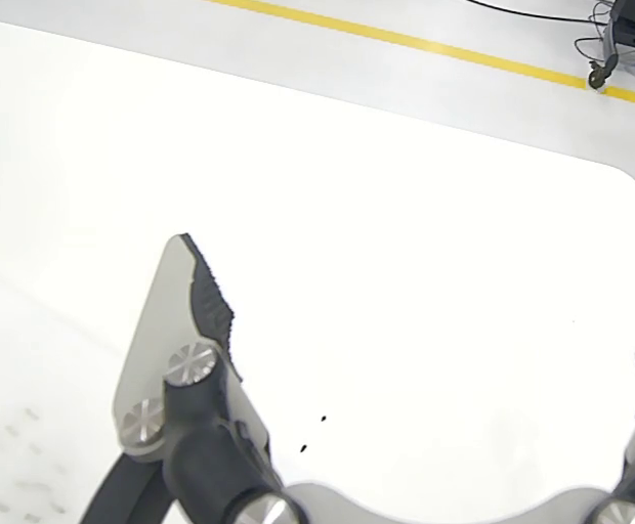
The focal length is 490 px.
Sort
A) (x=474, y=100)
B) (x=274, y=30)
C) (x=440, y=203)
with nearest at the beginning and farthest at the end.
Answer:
(x=440, y=203) → (x=474, y=100) → (x=274, y=30)

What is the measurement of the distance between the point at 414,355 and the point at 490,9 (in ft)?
7.753

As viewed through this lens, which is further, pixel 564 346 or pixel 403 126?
pixel 403 126

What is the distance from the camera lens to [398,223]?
1.144 ft

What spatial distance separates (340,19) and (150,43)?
2.457ft

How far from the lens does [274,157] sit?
38.5 cm

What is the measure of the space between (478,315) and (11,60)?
441 mm

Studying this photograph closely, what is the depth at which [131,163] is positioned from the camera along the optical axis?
378 mm

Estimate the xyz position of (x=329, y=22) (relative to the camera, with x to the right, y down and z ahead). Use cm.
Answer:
(5.0, -99.6, 196.9)

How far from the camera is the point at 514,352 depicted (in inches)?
11.43

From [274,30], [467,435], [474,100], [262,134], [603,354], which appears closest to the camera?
[467,435]

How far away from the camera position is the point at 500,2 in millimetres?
2196

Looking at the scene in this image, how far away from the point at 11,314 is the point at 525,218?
0.336 metres

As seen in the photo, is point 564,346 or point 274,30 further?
point 274,30

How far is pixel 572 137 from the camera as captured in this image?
5.041 feet

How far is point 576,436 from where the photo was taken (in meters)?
0.261

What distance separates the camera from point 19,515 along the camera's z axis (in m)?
0.246

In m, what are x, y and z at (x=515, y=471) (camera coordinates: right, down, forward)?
(0.105, 0.112, 0.252)

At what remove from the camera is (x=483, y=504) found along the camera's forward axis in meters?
0.244

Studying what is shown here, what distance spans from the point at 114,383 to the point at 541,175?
33.7cm

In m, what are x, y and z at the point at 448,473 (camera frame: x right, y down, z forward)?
(0.068, 0.109, 0.252)

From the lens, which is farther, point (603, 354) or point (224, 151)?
point (224, 151)

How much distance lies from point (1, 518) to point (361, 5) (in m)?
2.246
